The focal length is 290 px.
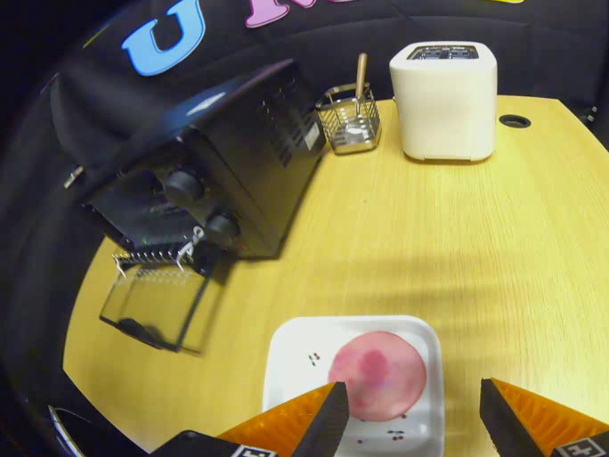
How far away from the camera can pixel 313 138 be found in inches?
16.48

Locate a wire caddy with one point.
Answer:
(350, 120)

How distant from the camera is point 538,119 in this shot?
348mm

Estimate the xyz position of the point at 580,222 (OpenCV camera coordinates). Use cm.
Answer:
(27.2, -2.0, 19.9)

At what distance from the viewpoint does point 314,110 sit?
1.355 ft

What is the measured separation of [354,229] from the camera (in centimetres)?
32.2

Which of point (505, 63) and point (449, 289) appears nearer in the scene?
point (449, 289)

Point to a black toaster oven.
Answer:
(210, 171)

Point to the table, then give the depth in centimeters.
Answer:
[548,246], 20.1 centimeters

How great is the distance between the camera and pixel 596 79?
378mm

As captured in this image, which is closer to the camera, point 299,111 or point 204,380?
point 204,380

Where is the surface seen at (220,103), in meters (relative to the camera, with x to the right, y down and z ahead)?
(-0.094, -0.137, 0.253)

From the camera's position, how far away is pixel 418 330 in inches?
8.07

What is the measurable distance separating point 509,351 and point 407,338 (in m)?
0.09

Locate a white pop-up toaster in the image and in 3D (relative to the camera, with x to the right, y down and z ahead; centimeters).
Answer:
(444, 101), at (13.8, -17.1, 27.3)

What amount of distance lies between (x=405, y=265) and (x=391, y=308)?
0.168ft

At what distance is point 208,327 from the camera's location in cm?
31.7

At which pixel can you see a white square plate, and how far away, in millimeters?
(299,354), 243 millimeters

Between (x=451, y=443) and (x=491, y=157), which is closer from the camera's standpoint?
(x=451, y=443)

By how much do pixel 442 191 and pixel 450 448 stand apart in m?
0.30

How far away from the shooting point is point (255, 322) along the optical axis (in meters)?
0.29

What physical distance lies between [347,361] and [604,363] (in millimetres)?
218
